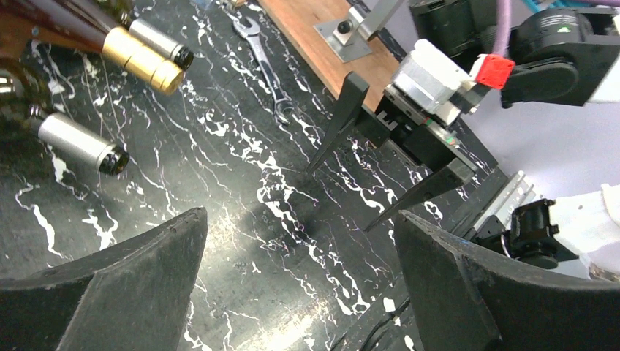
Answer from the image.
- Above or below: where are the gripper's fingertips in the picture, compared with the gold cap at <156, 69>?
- below
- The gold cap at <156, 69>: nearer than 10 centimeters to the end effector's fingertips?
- no
